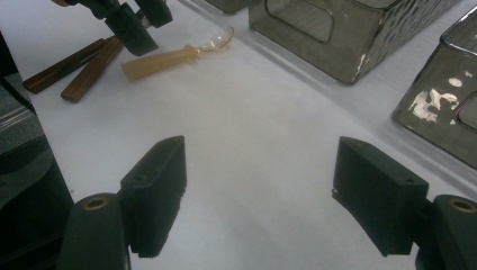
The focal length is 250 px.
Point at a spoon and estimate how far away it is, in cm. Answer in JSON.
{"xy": [143, 66], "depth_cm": 25.4}
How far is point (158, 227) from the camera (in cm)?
6.9
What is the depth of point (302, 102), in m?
0.230
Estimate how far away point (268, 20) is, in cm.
26.9
